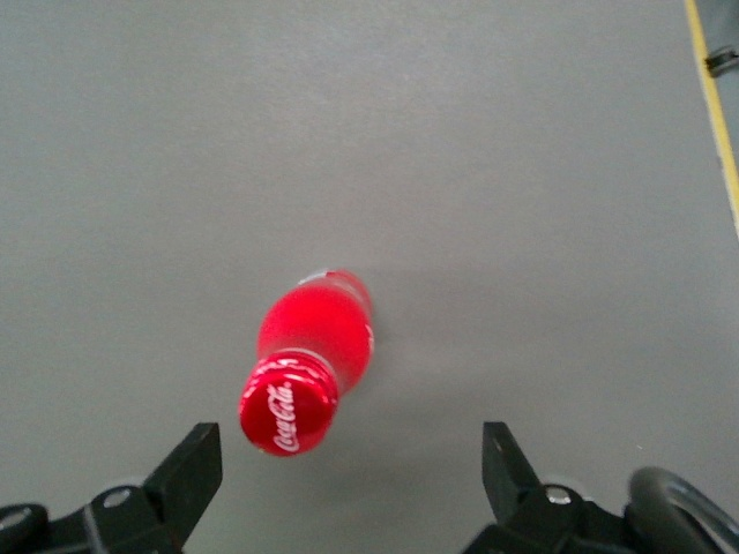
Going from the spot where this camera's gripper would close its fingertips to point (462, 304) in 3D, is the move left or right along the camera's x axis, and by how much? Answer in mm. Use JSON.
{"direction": "right", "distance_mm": 71}

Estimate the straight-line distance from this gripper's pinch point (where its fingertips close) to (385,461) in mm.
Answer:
184

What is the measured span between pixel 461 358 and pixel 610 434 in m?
0.128

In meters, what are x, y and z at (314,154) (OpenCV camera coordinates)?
(-0.040, -0.083, 0.297)

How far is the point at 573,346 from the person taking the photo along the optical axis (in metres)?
0.319

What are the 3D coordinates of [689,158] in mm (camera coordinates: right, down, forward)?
(222, -84, 310)

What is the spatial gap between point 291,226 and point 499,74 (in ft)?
0.570

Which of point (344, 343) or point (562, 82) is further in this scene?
point (562, 82)

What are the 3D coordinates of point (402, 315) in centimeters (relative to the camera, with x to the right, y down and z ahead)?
(1.9, 2.6, 31.0)

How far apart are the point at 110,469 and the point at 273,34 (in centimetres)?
31.9

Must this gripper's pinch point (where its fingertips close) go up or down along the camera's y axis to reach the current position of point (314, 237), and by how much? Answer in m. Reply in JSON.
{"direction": "up", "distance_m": 0.081}

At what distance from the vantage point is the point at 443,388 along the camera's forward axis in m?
0.317

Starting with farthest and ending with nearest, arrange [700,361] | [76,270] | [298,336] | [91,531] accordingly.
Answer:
[700,361] → [76,270] → [298,336] → [91,531]

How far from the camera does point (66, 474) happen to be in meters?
0.309

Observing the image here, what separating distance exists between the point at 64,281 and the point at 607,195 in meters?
0.377

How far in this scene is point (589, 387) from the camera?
1.057 feet

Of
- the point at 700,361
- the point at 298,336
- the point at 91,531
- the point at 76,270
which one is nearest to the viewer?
the point at 91,531

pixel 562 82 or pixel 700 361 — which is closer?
pixel 562 82

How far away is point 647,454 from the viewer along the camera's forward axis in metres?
0.330

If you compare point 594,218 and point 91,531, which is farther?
point 594,218

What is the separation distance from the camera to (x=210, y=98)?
0.952 ft

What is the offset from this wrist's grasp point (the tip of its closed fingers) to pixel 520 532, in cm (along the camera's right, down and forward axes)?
(3.7, -0.5, -7.2)

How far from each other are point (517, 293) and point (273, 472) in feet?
0.708

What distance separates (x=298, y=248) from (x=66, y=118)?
0.172m

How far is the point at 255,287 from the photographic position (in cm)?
30.3

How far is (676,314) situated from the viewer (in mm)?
320

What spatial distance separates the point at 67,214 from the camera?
0.960ft
